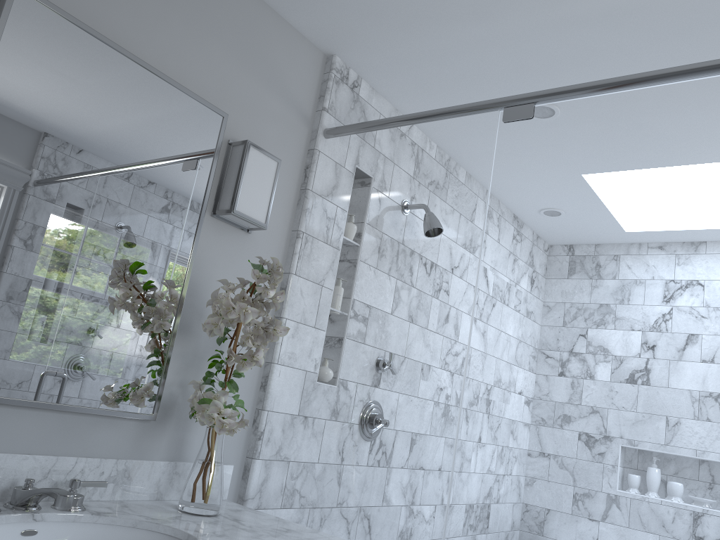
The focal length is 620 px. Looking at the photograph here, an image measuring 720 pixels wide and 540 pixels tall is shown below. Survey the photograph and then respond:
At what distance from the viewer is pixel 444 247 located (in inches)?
240

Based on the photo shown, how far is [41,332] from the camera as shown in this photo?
1.54m

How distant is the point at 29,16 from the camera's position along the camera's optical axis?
1516 millimetres

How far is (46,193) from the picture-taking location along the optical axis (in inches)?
61.0

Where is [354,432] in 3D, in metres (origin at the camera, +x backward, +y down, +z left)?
(-4.87, 1.26, 0.04)

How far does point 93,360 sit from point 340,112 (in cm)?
133

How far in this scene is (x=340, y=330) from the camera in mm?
5460

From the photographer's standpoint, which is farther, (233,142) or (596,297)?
(596,297)

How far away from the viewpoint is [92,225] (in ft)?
5.40

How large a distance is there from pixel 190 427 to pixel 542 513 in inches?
166

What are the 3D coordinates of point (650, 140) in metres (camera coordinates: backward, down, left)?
(-5.67, -1.18, -2.65)

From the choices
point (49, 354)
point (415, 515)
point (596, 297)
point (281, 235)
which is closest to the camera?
point (49, 354)

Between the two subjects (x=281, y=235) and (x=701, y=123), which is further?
(x=701, y=123)

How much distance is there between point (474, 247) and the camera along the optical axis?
6240 mm

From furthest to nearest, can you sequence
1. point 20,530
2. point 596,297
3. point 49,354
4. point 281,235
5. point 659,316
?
point 596,297 → point 659,316 → point 281,235 → point 49,354 → point 20,530

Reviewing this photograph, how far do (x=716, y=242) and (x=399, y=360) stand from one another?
3338 mm

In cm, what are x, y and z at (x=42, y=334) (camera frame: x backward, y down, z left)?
(-154, 16, 78)

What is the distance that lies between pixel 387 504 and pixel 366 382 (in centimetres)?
98

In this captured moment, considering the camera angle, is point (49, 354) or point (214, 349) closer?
point (49, 354)

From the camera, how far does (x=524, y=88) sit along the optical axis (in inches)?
96.0

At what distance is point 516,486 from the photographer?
5.40m

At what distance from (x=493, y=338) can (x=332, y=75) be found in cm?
397

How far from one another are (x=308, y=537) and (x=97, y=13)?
1.52 m
